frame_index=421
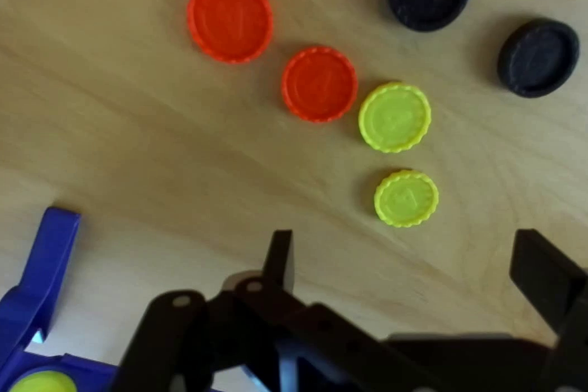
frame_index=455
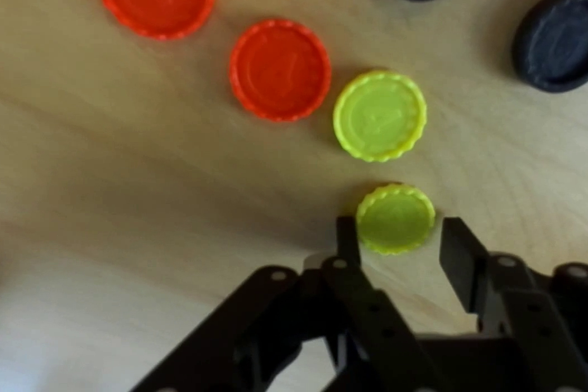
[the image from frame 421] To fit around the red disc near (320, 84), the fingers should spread 32 millimetres.
